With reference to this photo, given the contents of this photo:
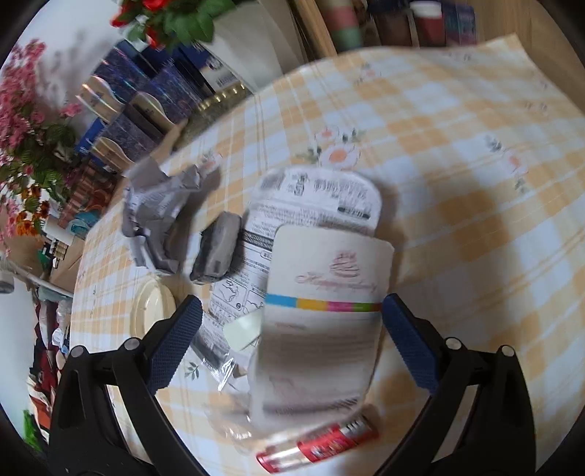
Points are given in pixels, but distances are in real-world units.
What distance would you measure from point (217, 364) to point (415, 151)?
24.3 centimetres

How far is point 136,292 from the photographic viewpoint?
22.3cm

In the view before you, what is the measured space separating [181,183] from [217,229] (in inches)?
4.14

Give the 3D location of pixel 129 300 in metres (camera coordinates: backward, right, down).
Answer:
(-0.234, -0.219, 0.088)

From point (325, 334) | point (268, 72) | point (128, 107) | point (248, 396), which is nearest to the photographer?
point (325, 334)

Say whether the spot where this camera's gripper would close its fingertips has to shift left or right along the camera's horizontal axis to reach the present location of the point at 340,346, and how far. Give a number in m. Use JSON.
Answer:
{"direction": "right", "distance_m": 0.022}

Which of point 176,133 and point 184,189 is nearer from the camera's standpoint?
point 184,189

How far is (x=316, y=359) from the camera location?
96 mm

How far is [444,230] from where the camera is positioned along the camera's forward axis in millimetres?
132

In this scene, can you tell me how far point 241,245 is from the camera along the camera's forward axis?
0.161 meters

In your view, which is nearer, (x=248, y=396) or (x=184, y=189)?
(x=248, y=396)

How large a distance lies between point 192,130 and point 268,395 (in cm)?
52.2

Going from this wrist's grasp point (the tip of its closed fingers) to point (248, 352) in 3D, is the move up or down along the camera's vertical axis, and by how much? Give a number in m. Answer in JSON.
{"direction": "down", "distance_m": 0.045}

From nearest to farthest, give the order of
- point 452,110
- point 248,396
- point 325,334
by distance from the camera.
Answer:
point 325,334
point 248,396
point 452,110

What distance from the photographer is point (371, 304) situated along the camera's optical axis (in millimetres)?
101

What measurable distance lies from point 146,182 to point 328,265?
0.723ft

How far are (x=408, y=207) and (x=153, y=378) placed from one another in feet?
0.588

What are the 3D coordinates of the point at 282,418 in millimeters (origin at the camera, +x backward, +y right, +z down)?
(-91, -6, 98)

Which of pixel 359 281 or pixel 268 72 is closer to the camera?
pixel 359 281

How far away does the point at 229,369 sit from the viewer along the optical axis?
14.3cm

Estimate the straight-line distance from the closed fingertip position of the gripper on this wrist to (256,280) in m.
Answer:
0.035

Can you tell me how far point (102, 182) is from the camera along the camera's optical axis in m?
0.536

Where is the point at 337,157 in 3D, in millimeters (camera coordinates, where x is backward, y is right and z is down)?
(-198, 41, -71)

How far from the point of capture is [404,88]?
0.209 metres

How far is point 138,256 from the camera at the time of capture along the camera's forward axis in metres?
0.193

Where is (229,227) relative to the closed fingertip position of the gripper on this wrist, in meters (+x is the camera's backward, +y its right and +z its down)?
(-0.024, -0.045, -0.041)

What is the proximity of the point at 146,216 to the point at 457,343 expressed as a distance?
254mm
